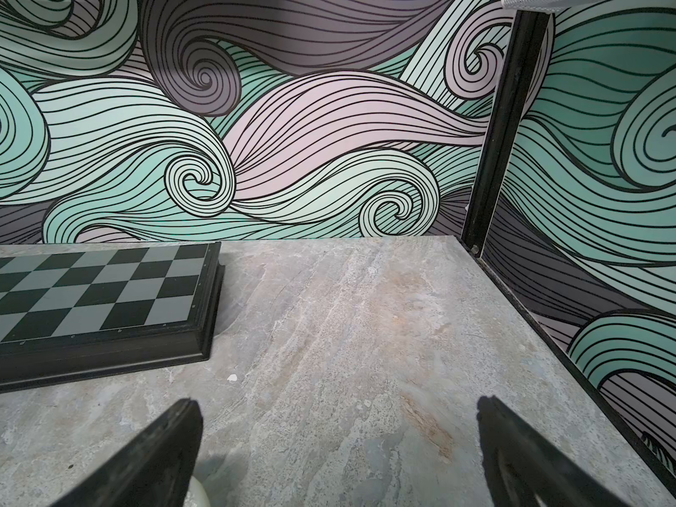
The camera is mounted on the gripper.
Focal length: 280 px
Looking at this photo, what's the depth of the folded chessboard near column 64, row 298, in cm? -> I'd say 27.9 centimetres.
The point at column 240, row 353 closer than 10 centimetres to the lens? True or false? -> false
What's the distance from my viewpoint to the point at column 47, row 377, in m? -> Around 0.242 metres.
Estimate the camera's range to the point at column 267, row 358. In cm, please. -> It's 27.4 centimetres away.
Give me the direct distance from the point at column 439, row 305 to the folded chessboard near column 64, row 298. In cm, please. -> Close to 40.2 centimetres.
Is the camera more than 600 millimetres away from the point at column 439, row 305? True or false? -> false
